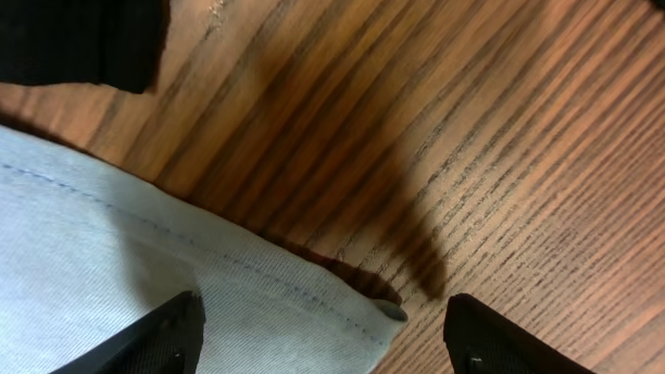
I'm trying to tell which is farther from the camera, pixel (366,291) or pixel (127,75). Answer in a sentence. Of pixel (366,291) and pixel (127,75), the one sitting further away is pixel (366,291).
I'm trying to tell which is farther from the camera, pixel (27,100) or pixel (223,307). Answer in a sentence. Of pixel (27,100) and pixel (223,307), the one sitting further away is pixel (223,307).
Pixel (465,266): less than 200 millimetres from camera? Yes
Tell me how far into the scene pixel (137,209) sits, measured from the camera. No need to be exact. Tell me briefly. The image puts pixel (137,209) at a depth of 87 millimetres.
What's the camera's distance to pixel (273,293)? No need to be exact. Tell me briefly. Pixel (273,293) has a depth from the camera of 98 millimetres.
Between pixel (137,209) and pixel (273,293), how far is it? No need to be exact. Tell me briefly. distance from pixel (273,293) to pixel (137,209) is roughly 42 millimetres
